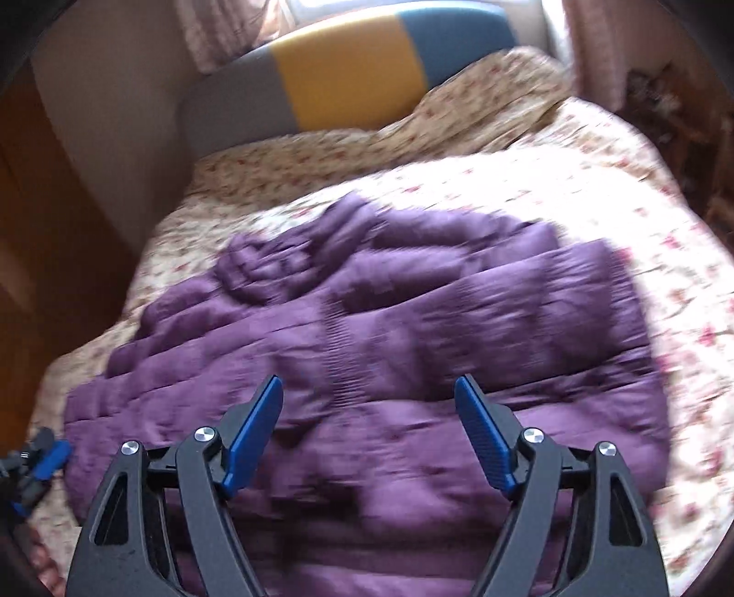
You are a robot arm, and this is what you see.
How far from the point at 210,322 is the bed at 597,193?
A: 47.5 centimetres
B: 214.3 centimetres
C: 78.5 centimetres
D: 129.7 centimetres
A
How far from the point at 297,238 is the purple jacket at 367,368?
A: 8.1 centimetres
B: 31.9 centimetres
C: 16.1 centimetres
C
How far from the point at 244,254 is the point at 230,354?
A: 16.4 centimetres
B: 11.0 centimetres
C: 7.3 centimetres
B
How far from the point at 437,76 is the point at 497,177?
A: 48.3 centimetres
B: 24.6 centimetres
A
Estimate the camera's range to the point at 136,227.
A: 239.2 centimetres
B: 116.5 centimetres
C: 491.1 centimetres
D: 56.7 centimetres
B
